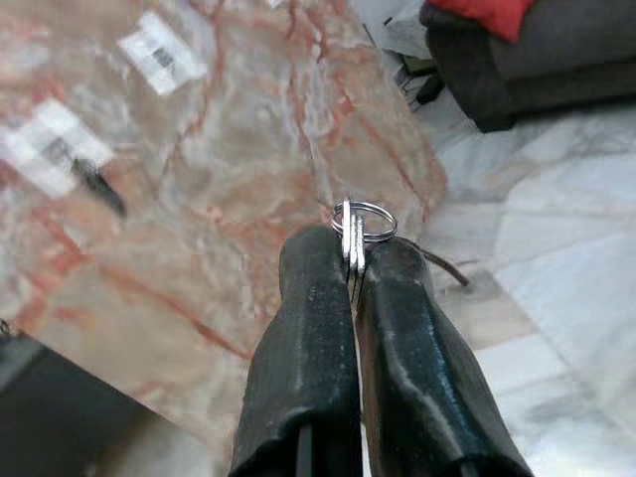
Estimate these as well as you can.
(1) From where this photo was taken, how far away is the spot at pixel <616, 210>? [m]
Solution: The spot at pixel <616, 210> sits about 1.02m away.
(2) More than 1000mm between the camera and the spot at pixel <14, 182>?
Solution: No
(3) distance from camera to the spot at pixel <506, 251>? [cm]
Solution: Roughly 113cm.
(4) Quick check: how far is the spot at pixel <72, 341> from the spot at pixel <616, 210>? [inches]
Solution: approx 48in
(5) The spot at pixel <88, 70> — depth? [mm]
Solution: 572mm.
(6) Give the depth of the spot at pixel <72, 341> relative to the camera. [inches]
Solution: 22in or so.
